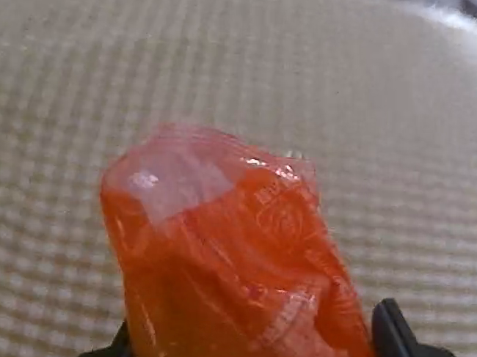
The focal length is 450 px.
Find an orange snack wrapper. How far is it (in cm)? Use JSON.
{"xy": [251, 344], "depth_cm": 9.5}
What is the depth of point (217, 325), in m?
0.095
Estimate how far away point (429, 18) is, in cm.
33.0
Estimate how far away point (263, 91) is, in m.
0.259
